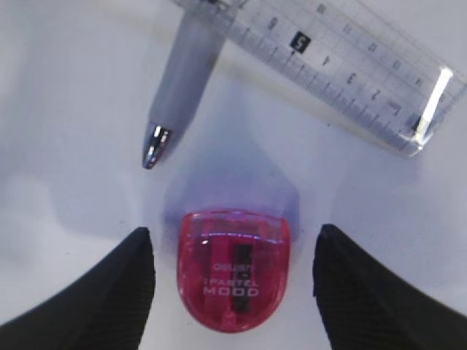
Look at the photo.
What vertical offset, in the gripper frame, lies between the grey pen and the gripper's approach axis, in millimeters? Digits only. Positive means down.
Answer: -50
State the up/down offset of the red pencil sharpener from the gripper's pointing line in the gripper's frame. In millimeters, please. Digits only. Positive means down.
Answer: 6
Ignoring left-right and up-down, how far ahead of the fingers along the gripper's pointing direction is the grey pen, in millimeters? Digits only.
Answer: 10
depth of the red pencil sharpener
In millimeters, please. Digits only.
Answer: 115
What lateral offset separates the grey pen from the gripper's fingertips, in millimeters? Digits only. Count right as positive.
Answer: -14
